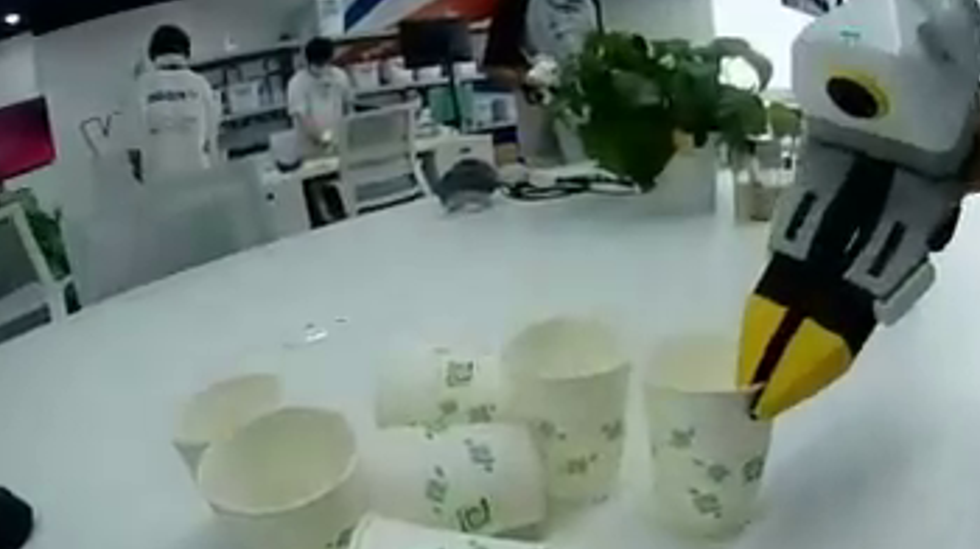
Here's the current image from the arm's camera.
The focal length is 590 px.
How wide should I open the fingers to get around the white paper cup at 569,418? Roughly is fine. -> Approximately 6 centimeters.
